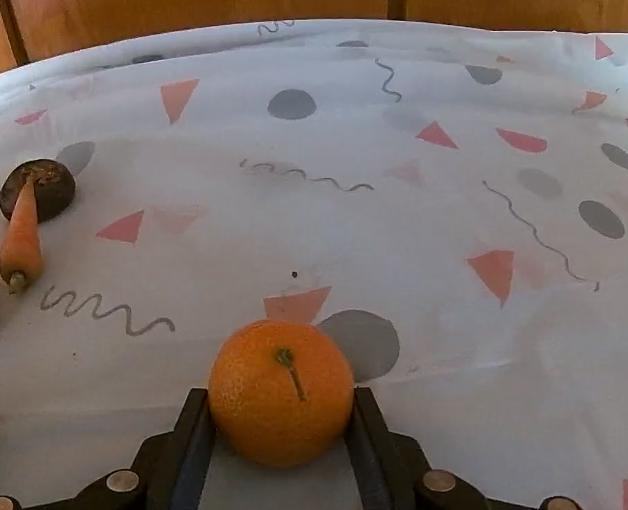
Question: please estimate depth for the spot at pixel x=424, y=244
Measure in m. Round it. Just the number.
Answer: 0.18

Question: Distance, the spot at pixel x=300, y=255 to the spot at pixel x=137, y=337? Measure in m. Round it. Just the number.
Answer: 0.07

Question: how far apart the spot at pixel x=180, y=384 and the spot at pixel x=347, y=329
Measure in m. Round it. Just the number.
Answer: 0.06

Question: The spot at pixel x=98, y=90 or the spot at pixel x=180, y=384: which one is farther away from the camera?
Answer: spot at pixel x=98, y=90

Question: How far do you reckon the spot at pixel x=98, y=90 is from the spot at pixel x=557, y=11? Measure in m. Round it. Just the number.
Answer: 0.48

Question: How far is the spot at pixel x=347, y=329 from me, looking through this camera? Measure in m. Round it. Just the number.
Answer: 0.15

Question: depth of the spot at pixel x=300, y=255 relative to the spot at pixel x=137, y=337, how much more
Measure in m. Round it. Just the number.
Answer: 0.03

